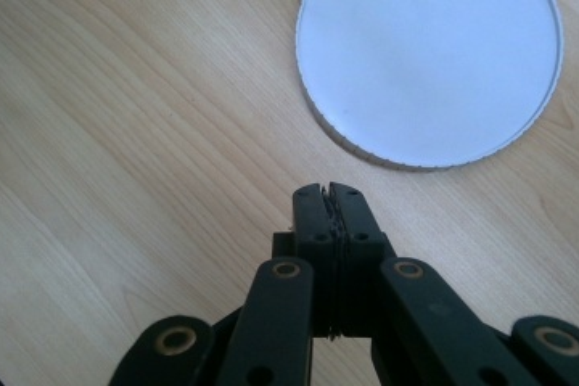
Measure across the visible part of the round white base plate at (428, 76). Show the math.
Real size ≈ 15.8 cm
Opposite edges: (303, 85), (555, 85)
Apparent size = 555 − 303 = 252 px
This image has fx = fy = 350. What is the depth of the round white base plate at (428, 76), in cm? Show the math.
Distance from the camera = focal length × real size ÷ apparent size = 350 × 15.8 ÷ 252 = 21.9 cm
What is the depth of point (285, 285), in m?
0.068
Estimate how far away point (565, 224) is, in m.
0.221
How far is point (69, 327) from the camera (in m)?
0.232
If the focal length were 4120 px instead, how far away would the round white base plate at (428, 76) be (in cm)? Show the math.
Distance from the camera = focal length × real size ÷ apparent size = 4120 × 15.8 ÷ 252 = 258.3 cm
